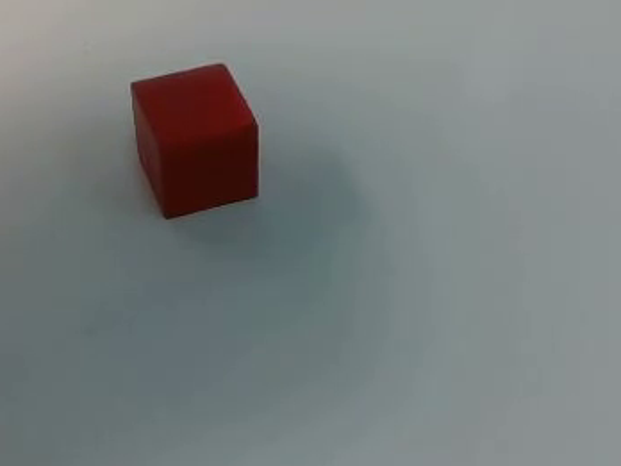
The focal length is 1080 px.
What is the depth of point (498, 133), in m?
0.576
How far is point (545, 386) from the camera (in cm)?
46.7
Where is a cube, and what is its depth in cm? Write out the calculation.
Position in the image: (198, 133)
Opposite edges: (181, 72), (214, 206)
Size in the image = √((214 − 181)² + (206 − 72)²) = 138 px
Actual size ≈ 6.7 cm
Depth = focal length × actual size / size in the image = 1080 × 6.7 / 138 = 52.4 cm
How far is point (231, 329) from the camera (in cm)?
48.9
